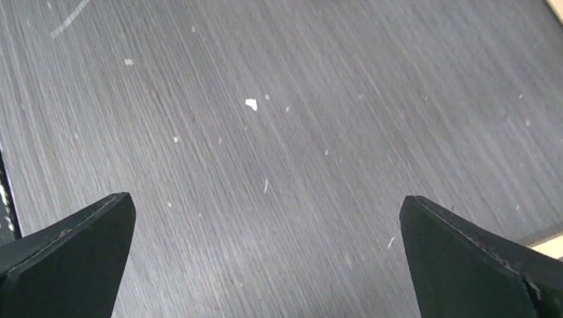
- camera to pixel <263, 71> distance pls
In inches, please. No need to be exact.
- 14 inches.
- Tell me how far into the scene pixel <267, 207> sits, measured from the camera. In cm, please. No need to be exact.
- 33 centimeters.
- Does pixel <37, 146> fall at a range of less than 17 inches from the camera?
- Yes.
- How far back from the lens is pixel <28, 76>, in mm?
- 369 millimeters.
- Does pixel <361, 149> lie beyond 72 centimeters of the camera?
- No.
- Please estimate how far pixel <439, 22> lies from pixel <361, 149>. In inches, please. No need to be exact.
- 5 inches.
